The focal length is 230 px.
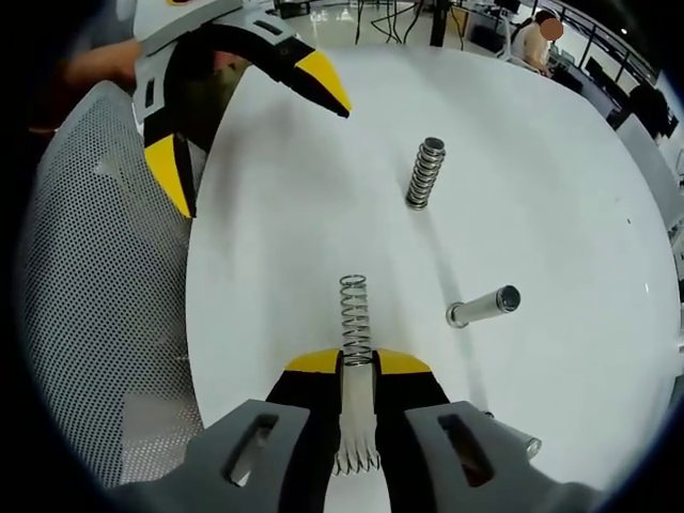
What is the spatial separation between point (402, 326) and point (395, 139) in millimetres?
160

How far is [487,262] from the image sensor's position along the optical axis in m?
0.139

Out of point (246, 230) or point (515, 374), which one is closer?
point (515, 374)

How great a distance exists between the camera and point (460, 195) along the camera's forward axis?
0.161 m

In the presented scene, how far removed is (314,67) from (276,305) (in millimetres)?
150

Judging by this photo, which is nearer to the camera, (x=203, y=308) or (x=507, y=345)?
(x=507, y=345)

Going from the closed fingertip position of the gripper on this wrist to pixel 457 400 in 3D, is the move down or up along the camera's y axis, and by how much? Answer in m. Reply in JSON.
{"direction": "down", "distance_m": 0.030}

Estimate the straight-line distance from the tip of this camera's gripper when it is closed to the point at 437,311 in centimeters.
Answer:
5.6

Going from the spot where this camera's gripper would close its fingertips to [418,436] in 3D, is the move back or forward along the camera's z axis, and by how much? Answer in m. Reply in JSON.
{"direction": "back", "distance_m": 0.083}

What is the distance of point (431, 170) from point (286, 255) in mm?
106

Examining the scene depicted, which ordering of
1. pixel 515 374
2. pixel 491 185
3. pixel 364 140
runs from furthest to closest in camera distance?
pixel 364 140 > pixel 491 185 > pixel 515 374

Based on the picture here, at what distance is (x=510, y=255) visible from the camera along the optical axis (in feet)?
0.458

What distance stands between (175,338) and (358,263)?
0.165m

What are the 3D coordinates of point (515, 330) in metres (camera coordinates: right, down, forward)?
(0.114, 0.054, 0.119)

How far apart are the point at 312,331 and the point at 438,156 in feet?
0.404

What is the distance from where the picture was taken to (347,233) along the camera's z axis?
6.00 inches

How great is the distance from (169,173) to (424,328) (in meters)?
0.168

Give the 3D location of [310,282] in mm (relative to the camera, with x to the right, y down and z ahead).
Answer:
(-25, 19, 140)

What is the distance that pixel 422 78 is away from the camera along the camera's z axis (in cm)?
24.4

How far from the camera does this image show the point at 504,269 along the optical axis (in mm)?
136

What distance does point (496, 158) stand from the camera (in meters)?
0.178

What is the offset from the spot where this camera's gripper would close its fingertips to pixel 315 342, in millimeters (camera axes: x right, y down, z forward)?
(-25, -8, 1)

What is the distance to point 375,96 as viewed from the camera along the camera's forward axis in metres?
0.221

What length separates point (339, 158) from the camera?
0.180 meters

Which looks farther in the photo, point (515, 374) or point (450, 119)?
point (450, 119)

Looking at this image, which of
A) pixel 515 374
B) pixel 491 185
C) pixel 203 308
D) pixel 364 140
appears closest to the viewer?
pixel 515 374

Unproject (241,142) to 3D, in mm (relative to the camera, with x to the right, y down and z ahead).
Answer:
(-117, -117, 201)
